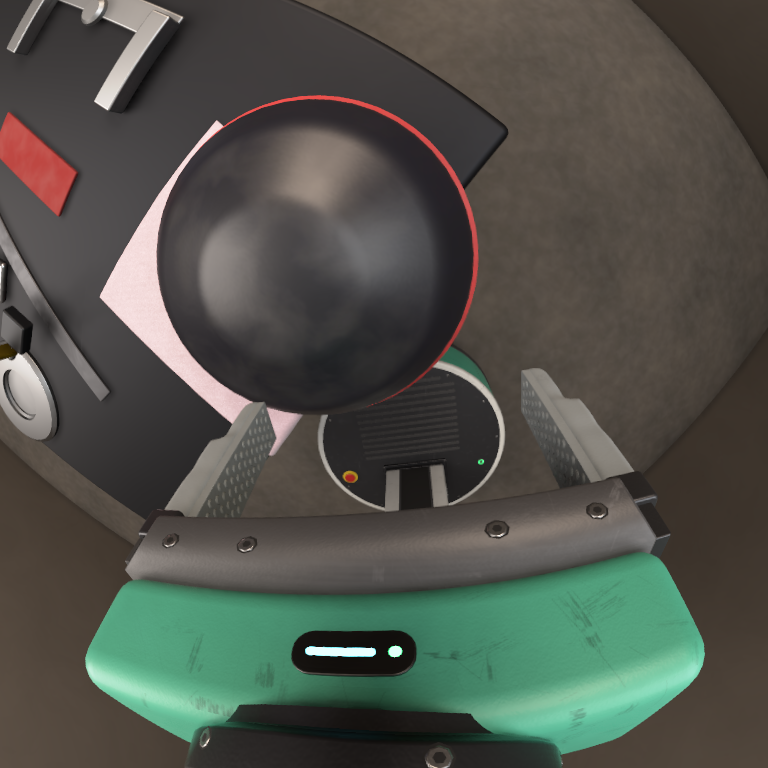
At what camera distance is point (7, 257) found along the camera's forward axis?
43.1 cm

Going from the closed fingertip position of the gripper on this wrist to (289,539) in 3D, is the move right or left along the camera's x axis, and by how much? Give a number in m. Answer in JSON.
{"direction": "left", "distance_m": 0.023}

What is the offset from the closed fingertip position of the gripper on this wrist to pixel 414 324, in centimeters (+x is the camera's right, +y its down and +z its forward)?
(1.9, -5.5, 12.6)

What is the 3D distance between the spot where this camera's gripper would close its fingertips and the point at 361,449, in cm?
102.0

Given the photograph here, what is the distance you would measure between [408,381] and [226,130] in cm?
27.4

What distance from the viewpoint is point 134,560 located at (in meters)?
0.07

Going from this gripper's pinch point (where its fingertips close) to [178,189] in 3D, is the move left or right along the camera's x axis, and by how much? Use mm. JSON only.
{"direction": "left", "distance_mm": 170}

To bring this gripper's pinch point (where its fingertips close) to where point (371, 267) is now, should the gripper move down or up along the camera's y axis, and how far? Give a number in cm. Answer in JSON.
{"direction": "up", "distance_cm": 8.9}

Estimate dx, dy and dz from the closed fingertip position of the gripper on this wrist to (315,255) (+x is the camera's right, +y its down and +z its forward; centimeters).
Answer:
(-4.9, -9.5, 8.0)

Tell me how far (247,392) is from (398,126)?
25.8cm

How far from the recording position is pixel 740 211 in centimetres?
96.3

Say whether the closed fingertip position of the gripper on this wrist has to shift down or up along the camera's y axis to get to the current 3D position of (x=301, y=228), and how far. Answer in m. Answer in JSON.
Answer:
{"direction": "up", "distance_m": 0.112}

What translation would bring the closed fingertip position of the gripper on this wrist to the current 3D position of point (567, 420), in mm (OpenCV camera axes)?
(56, 2, -50)

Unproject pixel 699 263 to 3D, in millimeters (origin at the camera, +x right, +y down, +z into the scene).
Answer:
(1210, -462, 1085)

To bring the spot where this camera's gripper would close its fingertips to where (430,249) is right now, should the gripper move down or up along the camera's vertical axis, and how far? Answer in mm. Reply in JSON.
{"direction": "up", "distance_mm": 107}

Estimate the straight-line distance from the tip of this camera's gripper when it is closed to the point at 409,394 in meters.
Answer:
0.91

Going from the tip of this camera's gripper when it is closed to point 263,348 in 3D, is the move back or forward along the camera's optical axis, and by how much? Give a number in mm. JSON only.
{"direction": "forward", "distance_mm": 114}

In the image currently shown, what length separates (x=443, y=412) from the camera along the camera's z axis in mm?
1094

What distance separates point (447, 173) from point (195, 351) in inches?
10.25

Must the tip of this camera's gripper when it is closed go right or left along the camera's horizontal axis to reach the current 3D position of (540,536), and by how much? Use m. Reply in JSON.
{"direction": "right", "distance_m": 0.025}
